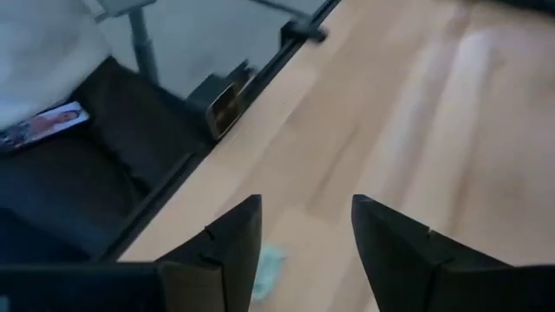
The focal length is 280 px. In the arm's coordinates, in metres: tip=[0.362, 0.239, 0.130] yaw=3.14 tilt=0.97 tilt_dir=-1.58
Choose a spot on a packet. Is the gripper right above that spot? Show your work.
Packet: pixel (270, 263)
Spot straight below the gripper: (291, 278)
Error right in the picture ≈ -0.017 m
Error up in the picture ≈ 0.010 m
Picture right, in the arm's axes = (cos(yaw), sin(yaw)) = (cos(3.14), sin(3.14)) = (-1.000, 0.002)
Picture up, in the arm's axes = (-sin(yaw), cos(yaw)) = (-0.002, -1.000)
Move = error right * picture right + error up * picture up = -0.017 * (-1.000, 0.002) + 0.010 * (-0.002, -1.000) = (0.017, -0.010) m
Target = tip + move = (0.362, 0.239) + (0.017, -0.010) = (0.379, 0.229) m
Length of the move = sqrt(0.017^2 + (-0.010)^2) = 0.01972 m
Lined up (within 0.02 m)? 0.01972 < 0.02, so yes
